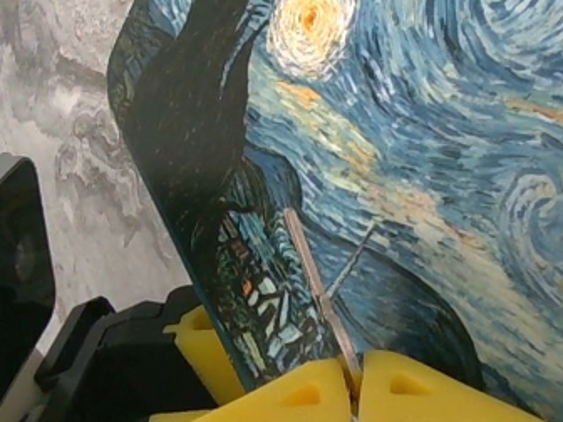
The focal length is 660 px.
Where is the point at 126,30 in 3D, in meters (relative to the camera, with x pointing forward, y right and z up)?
(0.170, -0.040, 0.047)

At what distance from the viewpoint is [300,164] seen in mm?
116

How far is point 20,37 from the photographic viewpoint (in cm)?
44.5

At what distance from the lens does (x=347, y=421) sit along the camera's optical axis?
75 mm

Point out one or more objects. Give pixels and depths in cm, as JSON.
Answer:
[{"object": "key", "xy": [317, 287], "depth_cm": 10.8}]

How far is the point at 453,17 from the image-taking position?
91mm

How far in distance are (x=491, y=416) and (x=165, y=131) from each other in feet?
0.34

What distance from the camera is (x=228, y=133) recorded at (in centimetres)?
13.4

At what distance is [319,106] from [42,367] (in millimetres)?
121

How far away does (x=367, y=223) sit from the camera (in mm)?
104

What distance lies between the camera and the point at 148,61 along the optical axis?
6.34 inches

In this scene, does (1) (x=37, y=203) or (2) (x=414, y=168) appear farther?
(1) (x=37, y=203)

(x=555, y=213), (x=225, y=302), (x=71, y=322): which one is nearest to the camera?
(x=555, y=213)

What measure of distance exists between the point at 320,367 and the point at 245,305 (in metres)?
0.04

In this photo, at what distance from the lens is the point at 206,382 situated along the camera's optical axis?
0.18m

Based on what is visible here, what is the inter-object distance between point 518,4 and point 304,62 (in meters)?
0.04

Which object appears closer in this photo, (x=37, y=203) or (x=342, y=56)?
(x=342, y=56)

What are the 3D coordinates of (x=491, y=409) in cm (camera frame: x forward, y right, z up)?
(7.4, 2.4, -2.2)
